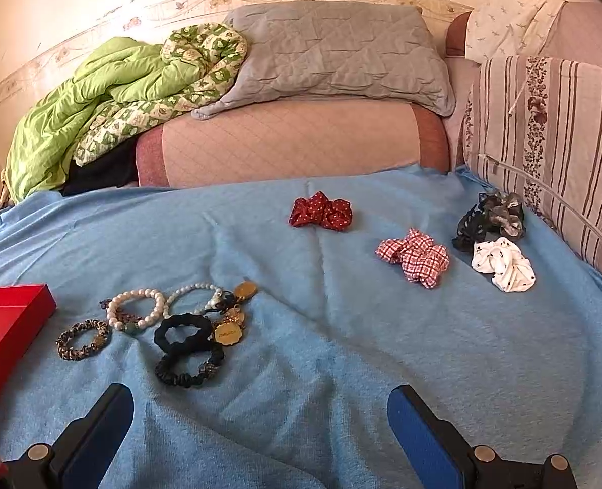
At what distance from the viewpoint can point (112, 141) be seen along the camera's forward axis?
0.667 metres

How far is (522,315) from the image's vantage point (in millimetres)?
267

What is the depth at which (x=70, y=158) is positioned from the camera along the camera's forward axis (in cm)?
68.3

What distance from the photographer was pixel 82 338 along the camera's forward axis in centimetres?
24.9

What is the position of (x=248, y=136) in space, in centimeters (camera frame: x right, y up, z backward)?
(-11.6, 25.5, -68.7)

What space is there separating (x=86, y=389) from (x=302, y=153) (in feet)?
2.085

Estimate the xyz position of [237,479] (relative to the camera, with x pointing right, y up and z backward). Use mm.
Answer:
(-34, -136, -139)

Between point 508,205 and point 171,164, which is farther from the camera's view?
point 171,164

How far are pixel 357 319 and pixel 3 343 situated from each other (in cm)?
36.4

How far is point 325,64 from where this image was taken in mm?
662

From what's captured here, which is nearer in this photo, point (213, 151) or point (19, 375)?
point (19, 375)

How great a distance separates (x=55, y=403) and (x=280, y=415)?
0.641ft

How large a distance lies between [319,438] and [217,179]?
2.101 ft

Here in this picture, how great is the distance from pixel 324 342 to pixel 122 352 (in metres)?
0.181

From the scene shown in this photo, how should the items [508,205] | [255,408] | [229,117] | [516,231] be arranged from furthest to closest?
[229,117] > [508,205] > [516,231] > [255,408]

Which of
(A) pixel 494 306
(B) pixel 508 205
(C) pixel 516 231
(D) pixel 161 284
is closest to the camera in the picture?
(A) pixel 494 306

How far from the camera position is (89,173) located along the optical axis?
0.701 m

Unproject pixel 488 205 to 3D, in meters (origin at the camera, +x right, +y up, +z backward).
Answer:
(0.295, 0.073, -0.419)

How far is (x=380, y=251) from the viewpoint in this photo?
13.82 inches

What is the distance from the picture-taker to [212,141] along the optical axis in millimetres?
684

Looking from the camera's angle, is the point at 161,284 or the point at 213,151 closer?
the point at 161,284

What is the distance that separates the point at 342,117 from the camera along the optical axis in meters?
0.697

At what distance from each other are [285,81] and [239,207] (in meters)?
0.354
